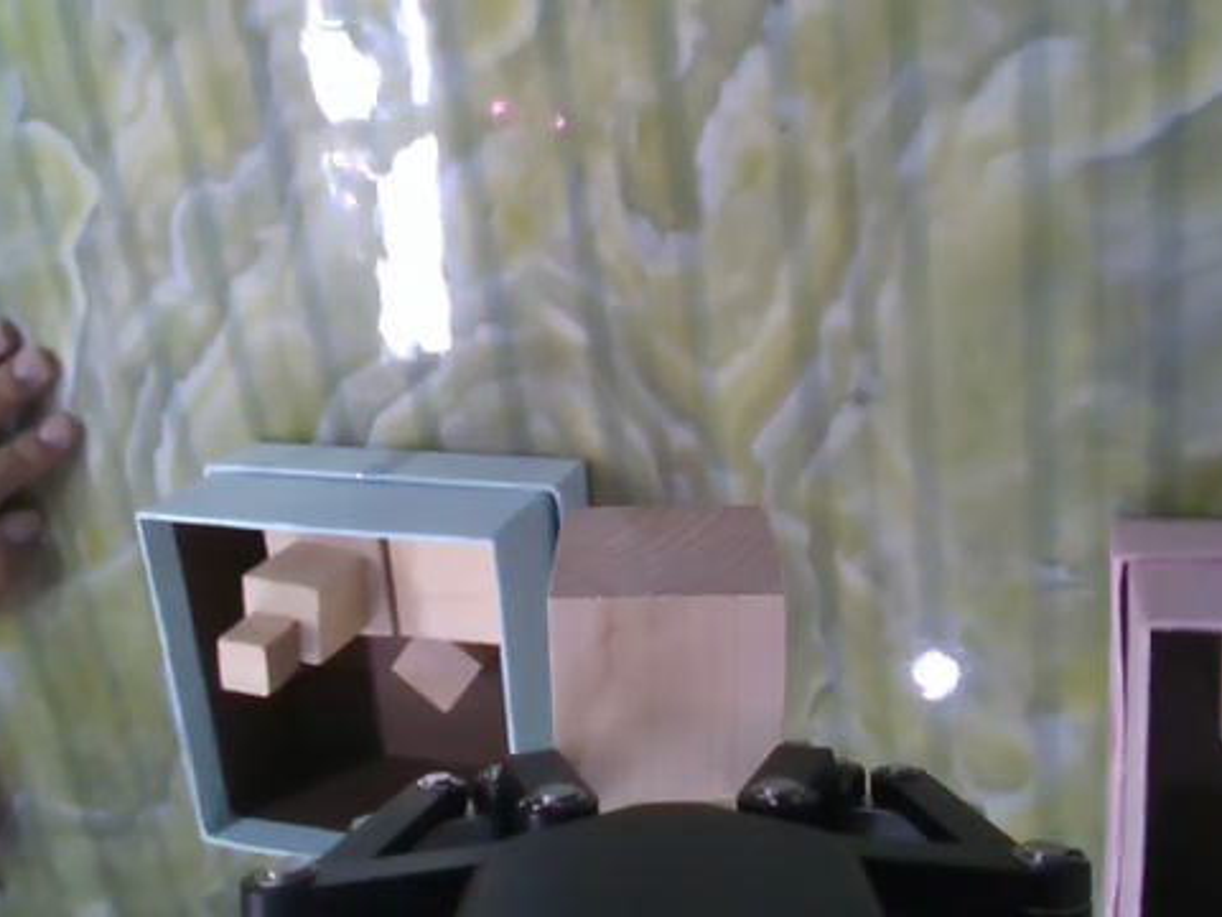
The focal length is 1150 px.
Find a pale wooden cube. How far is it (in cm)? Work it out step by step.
Position in the image: (306, 584)
Endpoints: (273, 557), (359, 633)
Span in the image = √((359 - 273)² + (633 - 557)²) = 115 px
Actual span ≈ 4.1 cm
Distance = focal length · actual span / span in the image = 1150 · 4.1 / 115 = 41.0 cm
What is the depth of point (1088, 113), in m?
0.36
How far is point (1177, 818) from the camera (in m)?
0.43
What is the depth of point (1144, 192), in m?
0.37
